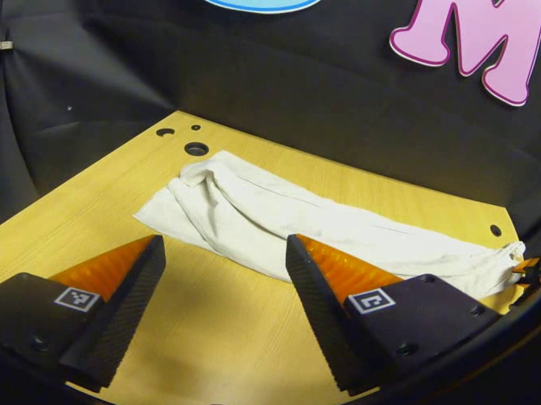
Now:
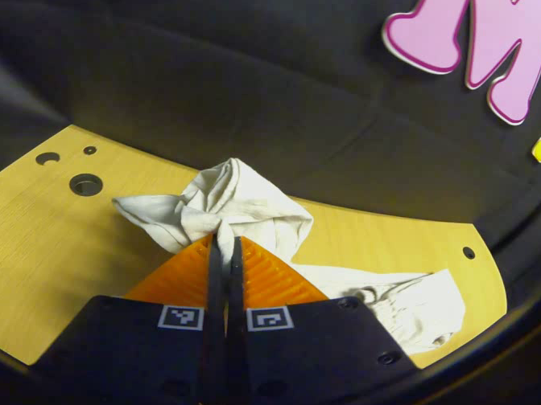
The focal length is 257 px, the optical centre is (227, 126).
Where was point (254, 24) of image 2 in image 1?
[310, 41]
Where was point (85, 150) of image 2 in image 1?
[192, 127]
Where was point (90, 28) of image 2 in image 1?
[205, 42]
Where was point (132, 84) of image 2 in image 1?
[234, 79]
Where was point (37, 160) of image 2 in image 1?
[157, 133]
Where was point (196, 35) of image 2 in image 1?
[276, 48]
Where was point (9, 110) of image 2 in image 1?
[128, 98]
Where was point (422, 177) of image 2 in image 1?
[442, 149]
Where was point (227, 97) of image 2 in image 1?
[297, 86]
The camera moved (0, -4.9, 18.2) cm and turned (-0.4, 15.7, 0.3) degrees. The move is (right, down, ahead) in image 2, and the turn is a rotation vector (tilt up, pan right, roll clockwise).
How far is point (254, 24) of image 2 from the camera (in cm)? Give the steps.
In image 1: (310, 41)
Lens distortion: too large to triangulate
Depth ≈ 24.3 cm
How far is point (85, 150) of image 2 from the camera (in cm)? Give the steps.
In image 1: (192, 127)
Lens distortion: too large to triangulate
Depth ≈ 41.8 cm
